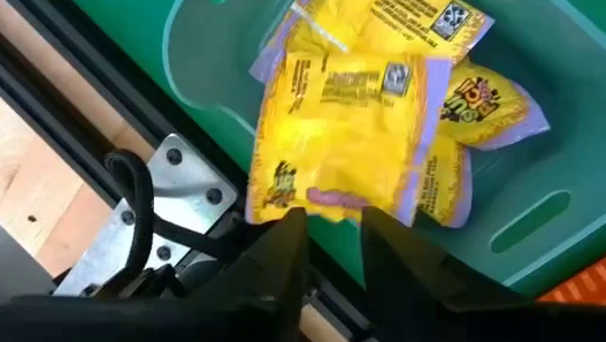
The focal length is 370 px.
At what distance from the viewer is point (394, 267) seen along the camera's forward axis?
0.075m

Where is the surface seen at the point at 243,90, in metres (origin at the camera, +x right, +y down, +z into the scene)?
(-0.029, -0.039, 0.178)

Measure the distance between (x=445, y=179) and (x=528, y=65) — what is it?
2.40 inches

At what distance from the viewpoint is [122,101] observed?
0.650 feet

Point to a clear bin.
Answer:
[559, 89]

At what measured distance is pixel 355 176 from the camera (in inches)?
5.75

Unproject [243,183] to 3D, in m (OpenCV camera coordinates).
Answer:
(-0.034, 0.007, 0.207)

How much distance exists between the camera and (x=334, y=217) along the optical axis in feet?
0.493

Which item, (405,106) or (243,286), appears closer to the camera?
(243,286)

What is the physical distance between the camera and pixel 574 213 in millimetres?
179

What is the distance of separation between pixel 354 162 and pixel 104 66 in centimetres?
14.8

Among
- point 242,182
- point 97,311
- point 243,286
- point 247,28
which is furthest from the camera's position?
point 242,182

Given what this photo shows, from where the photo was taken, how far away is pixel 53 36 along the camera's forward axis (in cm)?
19.9

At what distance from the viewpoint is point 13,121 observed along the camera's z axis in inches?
9.47

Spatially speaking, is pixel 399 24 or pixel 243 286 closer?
pixel 243 286

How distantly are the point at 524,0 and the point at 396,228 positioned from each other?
0.427 feet

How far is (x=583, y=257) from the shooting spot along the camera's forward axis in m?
0.184

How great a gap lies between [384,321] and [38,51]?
0.247 m
